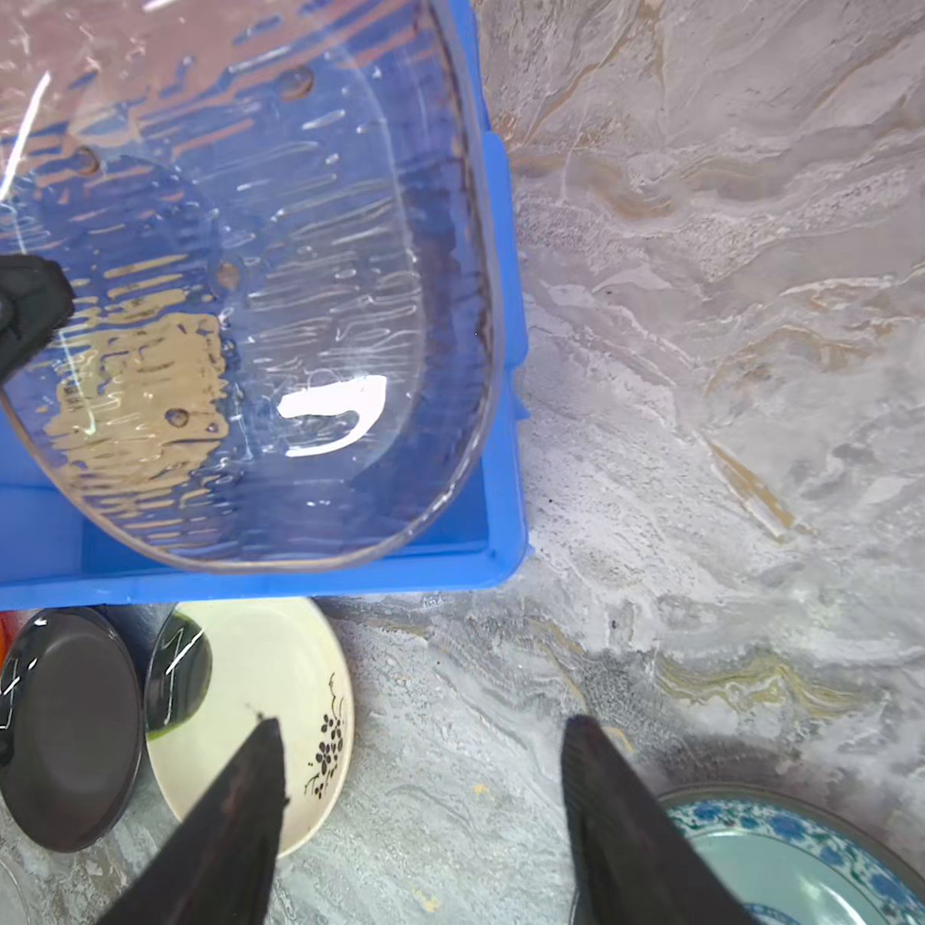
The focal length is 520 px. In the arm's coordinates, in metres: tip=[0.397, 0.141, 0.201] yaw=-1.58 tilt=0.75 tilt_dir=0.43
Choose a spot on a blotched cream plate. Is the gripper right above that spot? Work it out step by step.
Blotched cream plate: at (244, 660)
Spot straight below the gripper: (553, 633)
Offset right in the image ≈ -0.192 m
Offset up in the image ≈ -0.024 m
Image right, in the arm's axes = (cos(yaw), sin(yaw)) = (cos(-1.58), sin(-1.58)) = (-0.009, -1.000)
Image up, in the arm's axes = (-sin(yaw), cos(yaw)) = (1.000, -0.009)
Move = offset right * image right + offset up * image up = -0.192 * (-0.009, -1.000) + (-0.024) * (1.000, -0.009) = (-0.022, 0.192) m
New position = tip + move = (0.397, 0.141) + (-0.022, 0.192) = (0.375, 0.333) m
Length of the move = sqrt((-0.022)^2 + 0.192^2) = 0.193 m
Lined up (within 0.02 m)? 0.193 >= 0.02, so no
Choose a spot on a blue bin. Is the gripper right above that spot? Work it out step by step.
Blue bin: at (13, 550)
Spot straight below the gripper: (553, 633)
Offset right in the image ≈ -0.345 m
Offset up in the image ≈ 0.039 m
Image right, in the arm's axes = (cos(yaw), sin(yaw)) = (cos(-1.58), sin(-1.58)) = (-0.009, -1.000)
Image up, in the arm's axes = (-sin(yaw), cos(yaw)) = (1.000, -0.009)
Move = offset right * image right + offset up * image up = -0.345 * (-0.009, -1.000) + 0.039 * (1.000, -0.009) = (0.042, 0.345) m
New position = tip + move = (0.397, 0.141) + (0.042, 0.345) = (0.439, 0.486) m
Length of the move = sqrt(0.042^2 + 0.345^2) = 0.348 m
Lined up (within 0.02 m)? 0.348 >= 0.02, so no
